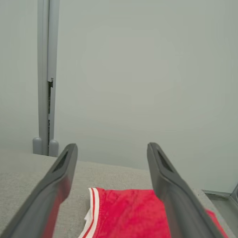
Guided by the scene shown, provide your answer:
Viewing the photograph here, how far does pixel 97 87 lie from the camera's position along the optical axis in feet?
2.165

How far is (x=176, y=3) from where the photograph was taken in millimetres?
569

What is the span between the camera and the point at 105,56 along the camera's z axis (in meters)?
0.617

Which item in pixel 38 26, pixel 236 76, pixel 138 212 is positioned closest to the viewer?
pixel 138 212

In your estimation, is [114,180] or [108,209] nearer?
[108,209]

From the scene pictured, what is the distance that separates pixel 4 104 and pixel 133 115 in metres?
0.520

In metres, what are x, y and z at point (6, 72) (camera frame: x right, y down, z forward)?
(-0.419, -0.172, 0.617)

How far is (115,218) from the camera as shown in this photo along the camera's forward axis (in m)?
0.252

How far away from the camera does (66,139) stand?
0.742 metres

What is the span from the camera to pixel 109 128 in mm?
734

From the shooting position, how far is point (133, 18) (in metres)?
0.577

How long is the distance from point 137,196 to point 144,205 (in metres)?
0.019

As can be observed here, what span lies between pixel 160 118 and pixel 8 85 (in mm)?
612

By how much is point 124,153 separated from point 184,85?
1.248ft

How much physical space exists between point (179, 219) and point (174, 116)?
0.699 metres

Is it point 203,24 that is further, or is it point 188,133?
point 188,133

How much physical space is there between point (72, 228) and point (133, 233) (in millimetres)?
97

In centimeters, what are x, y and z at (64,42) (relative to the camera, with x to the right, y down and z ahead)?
(-19.0, -26.6, 59.0)

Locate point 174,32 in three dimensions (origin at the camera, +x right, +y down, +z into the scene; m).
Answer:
(0.190, -0.297, 0.605)

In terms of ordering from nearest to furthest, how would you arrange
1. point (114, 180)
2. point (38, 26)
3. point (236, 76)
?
point (114, 180) < point (38, 26) < point (236, 76)

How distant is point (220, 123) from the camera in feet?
2.479

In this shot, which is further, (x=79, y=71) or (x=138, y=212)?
(x=79, y=71)

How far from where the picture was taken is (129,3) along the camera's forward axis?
56.0 centimetres
